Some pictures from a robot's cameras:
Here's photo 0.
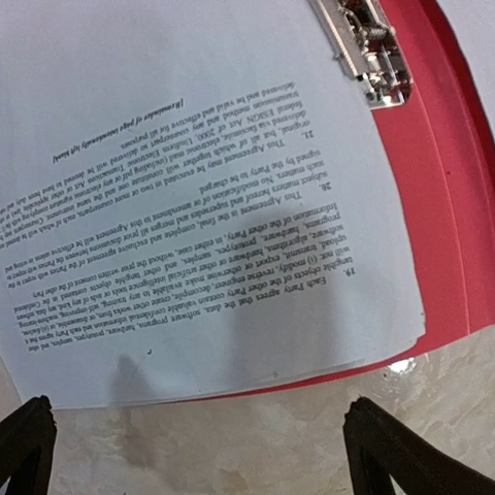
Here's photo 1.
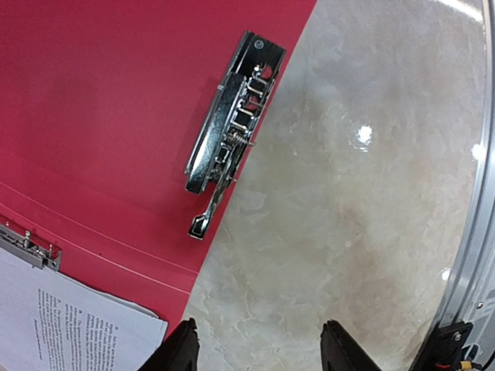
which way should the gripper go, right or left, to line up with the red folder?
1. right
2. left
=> 2.
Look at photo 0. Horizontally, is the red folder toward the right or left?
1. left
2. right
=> 2.
